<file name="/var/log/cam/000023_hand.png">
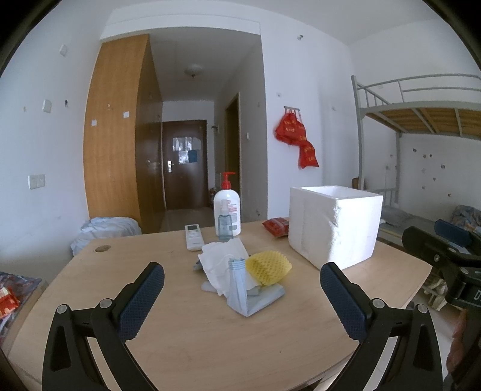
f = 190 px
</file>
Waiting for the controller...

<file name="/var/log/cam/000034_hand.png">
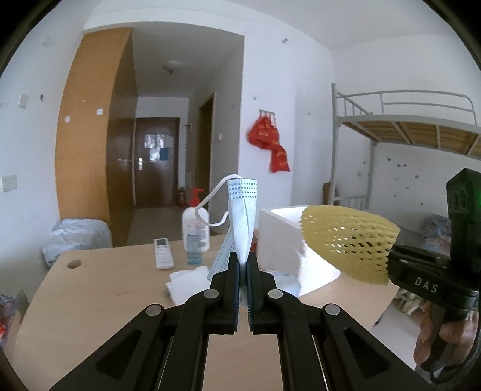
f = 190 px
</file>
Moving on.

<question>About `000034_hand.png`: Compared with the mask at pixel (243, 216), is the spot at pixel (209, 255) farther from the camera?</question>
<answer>Yep.</answer>
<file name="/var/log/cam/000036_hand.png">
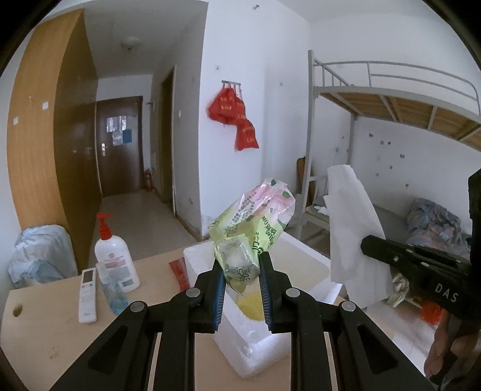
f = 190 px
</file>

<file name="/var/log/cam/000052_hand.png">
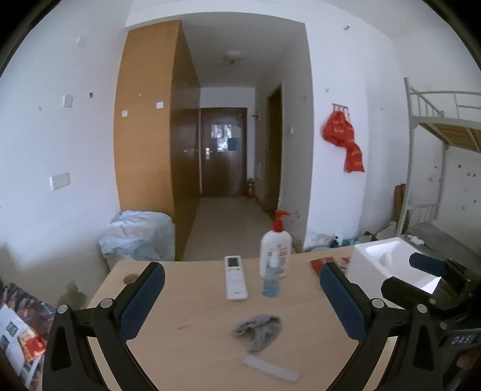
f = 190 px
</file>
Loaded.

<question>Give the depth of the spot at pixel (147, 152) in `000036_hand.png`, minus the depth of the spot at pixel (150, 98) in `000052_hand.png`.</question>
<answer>209.2 cm.</answer>
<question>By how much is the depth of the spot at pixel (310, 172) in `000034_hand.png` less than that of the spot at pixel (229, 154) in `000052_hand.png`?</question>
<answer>164.9 cm.</answer>
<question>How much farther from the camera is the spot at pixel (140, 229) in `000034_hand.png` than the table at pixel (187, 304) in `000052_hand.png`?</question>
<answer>215.4 cm.</answer>
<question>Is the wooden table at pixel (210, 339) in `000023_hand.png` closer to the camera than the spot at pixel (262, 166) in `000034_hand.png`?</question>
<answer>Yep.</answer>
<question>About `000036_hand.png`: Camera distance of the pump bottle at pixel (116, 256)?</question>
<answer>About 30.6 cm.</answer>
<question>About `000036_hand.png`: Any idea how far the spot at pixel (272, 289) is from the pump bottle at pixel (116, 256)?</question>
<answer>About 35.5 cm.</answer>
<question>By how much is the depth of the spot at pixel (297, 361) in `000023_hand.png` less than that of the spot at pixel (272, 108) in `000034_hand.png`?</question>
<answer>159.2 cm.</answer>
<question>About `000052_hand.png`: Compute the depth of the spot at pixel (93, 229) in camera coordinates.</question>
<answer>About 107.4 cm.</answer>
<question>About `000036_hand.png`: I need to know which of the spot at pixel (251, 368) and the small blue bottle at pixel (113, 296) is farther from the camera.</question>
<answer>The small blue bottle at pixel (113, 296).</answer>
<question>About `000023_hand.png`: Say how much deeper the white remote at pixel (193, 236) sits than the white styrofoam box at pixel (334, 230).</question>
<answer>About 21.5 cm.</answer>
